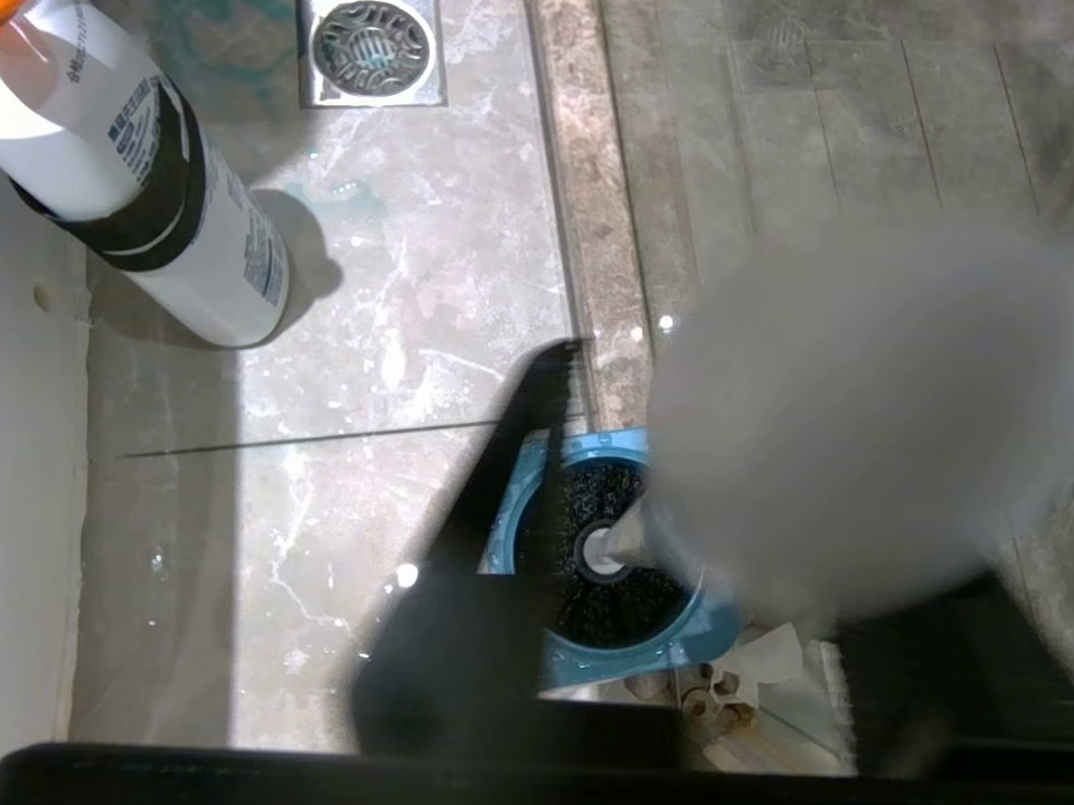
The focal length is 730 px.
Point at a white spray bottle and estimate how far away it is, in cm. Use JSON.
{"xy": [125, 190], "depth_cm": 28.6}
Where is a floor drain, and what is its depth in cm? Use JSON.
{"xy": [371, 44], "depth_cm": 52.0}
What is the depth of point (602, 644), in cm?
29.3
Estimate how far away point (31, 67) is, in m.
0.232
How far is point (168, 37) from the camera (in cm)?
49.6
